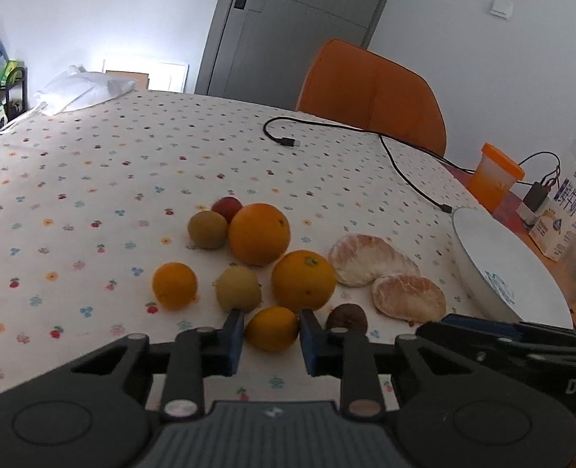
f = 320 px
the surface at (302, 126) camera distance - 0.478 meters
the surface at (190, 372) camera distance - 0.072 meters
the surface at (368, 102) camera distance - 0.783 meters
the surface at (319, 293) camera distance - 0.180 meters
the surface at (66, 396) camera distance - 0.051 meters
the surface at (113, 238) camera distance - 0.187 meters
